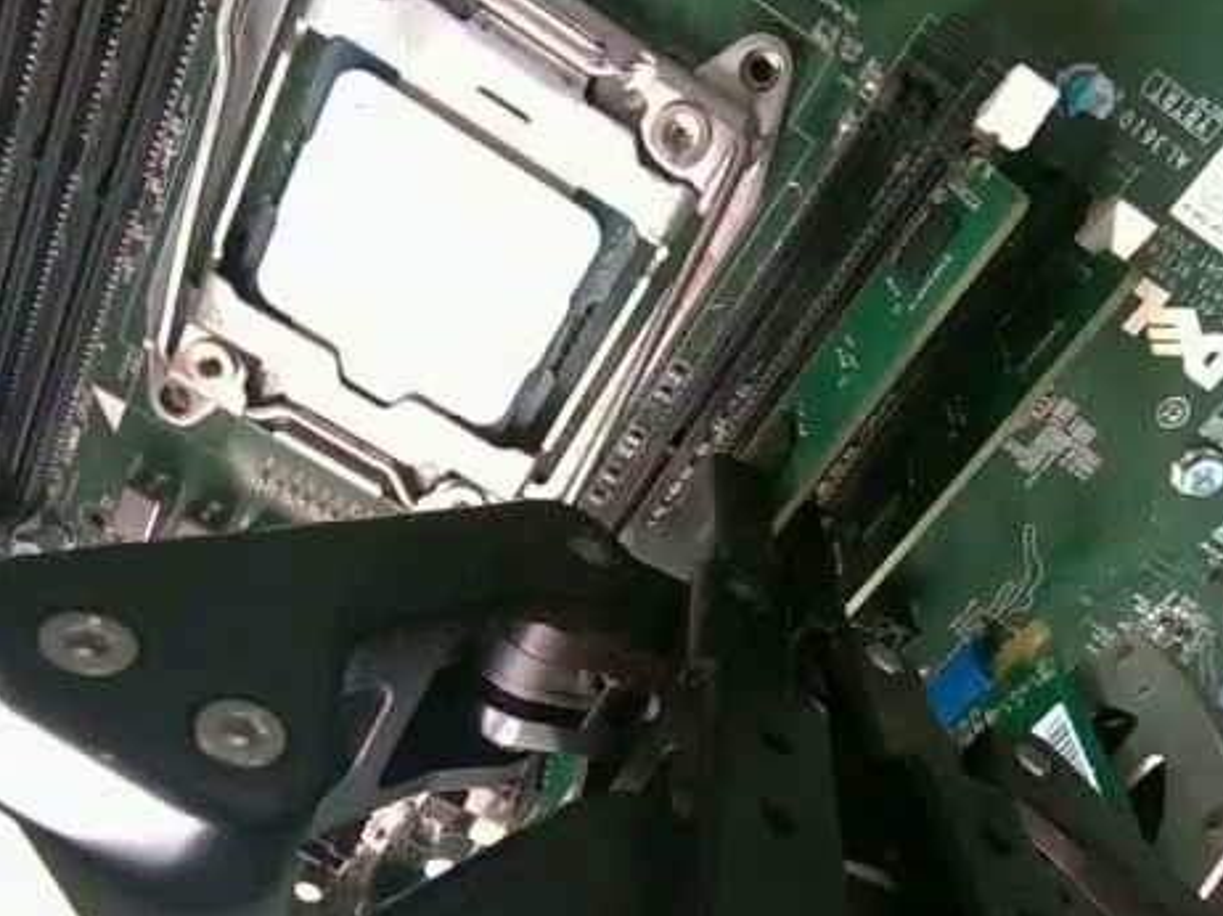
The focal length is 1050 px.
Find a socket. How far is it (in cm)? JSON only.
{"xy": [438, 244], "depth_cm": 15.5}
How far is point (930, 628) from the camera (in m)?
0.19
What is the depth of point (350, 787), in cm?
9.6
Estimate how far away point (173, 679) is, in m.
0.08
